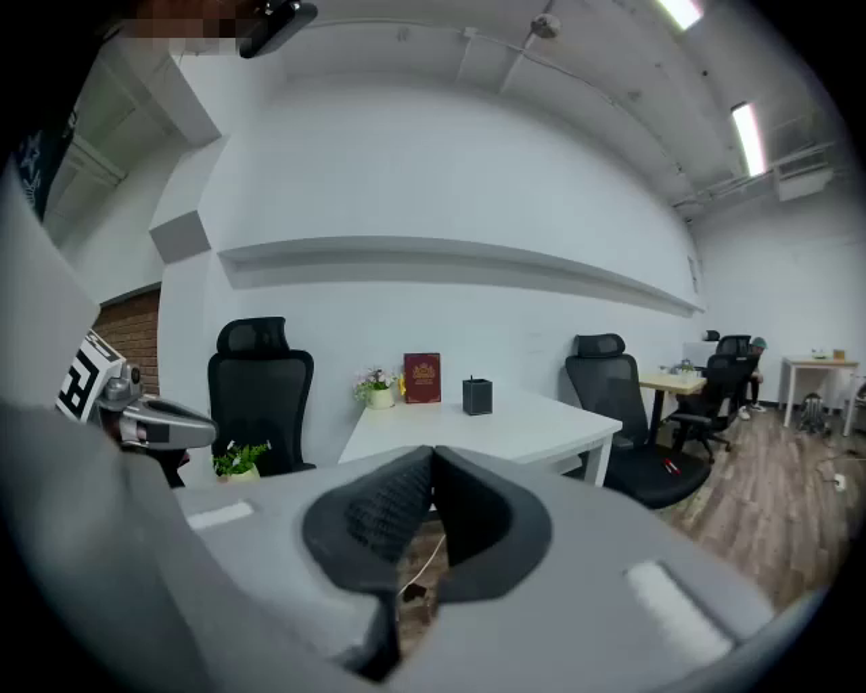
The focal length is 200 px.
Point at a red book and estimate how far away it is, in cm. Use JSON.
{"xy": [422, 379], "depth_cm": 88.5}
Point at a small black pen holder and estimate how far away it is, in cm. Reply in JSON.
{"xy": [476, 395], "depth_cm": 70.0}
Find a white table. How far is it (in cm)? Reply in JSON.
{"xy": [528, 427], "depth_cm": 56.9}
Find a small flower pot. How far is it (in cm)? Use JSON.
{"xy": [376, 397], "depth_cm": 79.4}
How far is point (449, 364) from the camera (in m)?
1.009
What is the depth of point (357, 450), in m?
0.464
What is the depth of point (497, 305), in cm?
107.5
